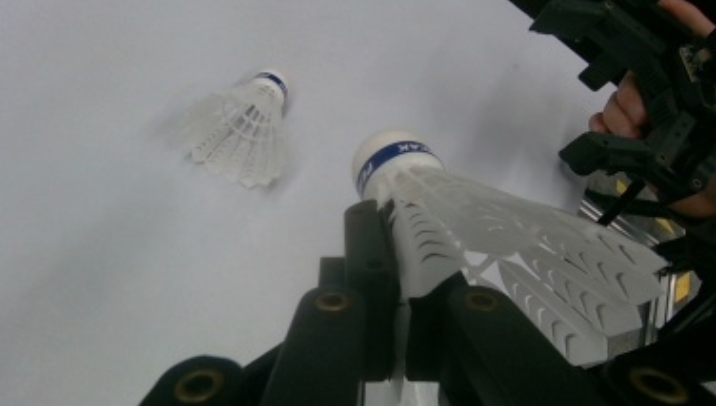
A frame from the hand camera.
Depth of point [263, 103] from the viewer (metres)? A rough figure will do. 0.27 m
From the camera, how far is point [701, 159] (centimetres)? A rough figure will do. 24 cm
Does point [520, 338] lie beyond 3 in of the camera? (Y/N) N
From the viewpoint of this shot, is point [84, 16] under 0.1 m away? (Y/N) N
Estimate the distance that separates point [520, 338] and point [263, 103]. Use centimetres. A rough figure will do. 24 cm
